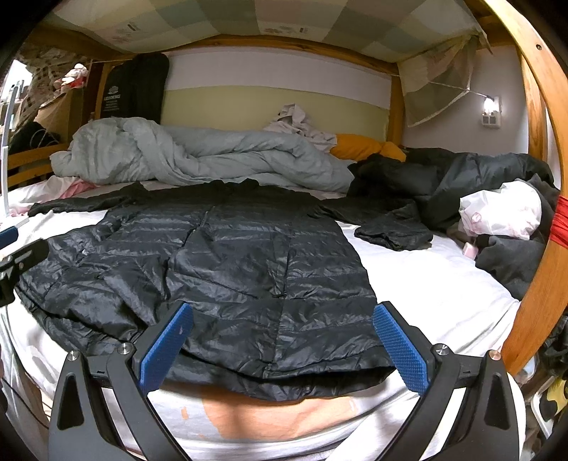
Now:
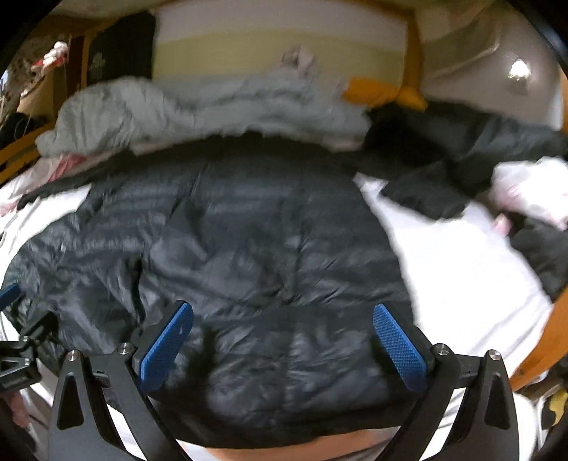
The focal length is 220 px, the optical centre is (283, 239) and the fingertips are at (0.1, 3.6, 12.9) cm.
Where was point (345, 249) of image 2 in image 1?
[323, 265]
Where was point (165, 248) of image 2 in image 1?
[188, 254]
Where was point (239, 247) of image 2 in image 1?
[243, 258]
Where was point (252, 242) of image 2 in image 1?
[253, 256]
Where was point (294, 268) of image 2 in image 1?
[283, 275]
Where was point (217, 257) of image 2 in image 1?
[228, 263]
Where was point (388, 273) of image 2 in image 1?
[356, 280]
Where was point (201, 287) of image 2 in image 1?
[215, 281]
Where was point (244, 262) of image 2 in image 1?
[247, 267]
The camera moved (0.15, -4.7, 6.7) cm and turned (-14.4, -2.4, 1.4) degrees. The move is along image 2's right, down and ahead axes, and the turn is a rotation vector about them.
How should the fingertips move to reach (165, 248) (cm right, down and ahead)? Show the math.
In image 1: (188, 254)
Lens distortion: significant, but it mostly cancels in the depth
Corrected for the turn = (188, 254) rotated by (14.4, 2.4, -1.4) degrees = (197, 201)
Parallax in y = 201 - 248 = -47 px
Pixels from centre = 201 - 239 = -38 px
Depth = (focal length * move down - pixels from centre * move ahead) / parallax = (220 * (-4.7) - (-38) * 6.7) / (-47) = (-1034 - (-254.6)) / (-47) = -779.4 / (-47) = 16.6 cm
Right of the camera ~ -9.9 cm
Down from the camera ~ 0.8 cm
Offset = (right, down, depth) - fingertips = (-9.9, 0.8, 16.6) - (0.1, 3.6, 12.9) = (-10.0, -2.8, 3.7) cm
Between the fingers? no
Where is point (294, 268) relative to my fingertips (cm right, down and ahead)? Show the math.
In image 1: (283, 275)
Lens distortion: small
Corrected for the turn = (283, 275) rotated by (14.4, 2.4, -1.4) degrees = (292, 219)
Parallax in y = 219 - 268 = -49 px
Pixels from centre = 219 - 239 = -20 px
Depth = (focal length * move down - pixels from centre * move ahead) / parallax = (220 * (-4.7) - (-20) * 6.7) / (-49) = (-1034 - (-134)) / (-49) = -900 / (-49) = 18.4 cm
Right of the camera = (x - centre x) * depth / focal length = (294 - 283) * 18.4 / 220 = 0.9 cm
Down from the camera = (y - centre y) * depth / focal length = (268 - 239) * 18.4 / 220 = 2.4 cm
Offset = (right, down, depth) - fingertips = (0.9, 2.4, 18.4) - (0.1, 3.6, 12.9) = (0.8, -1.2, 5.5) cm
Between the fingers? no
